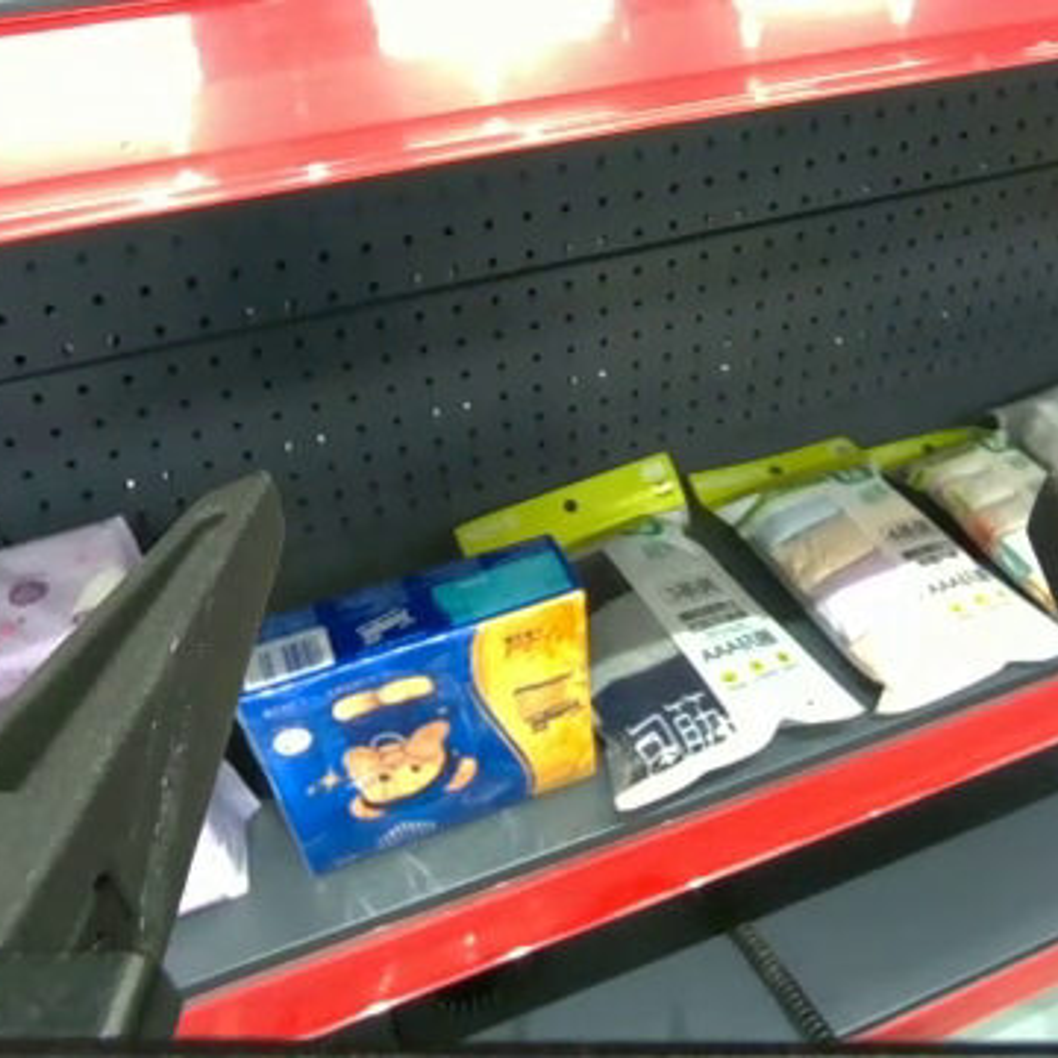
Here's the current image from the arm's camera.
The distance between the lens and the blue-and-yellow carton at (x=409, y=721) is 45 cm.
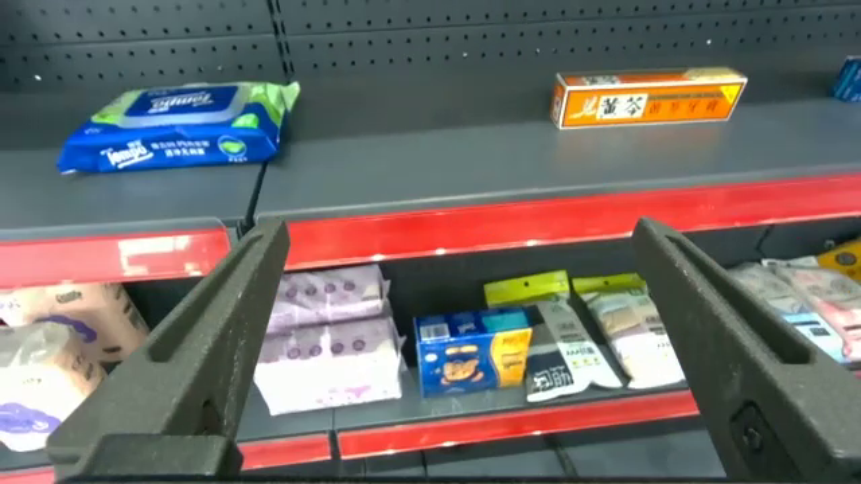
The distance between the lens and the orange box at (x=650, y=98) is 45 cm.
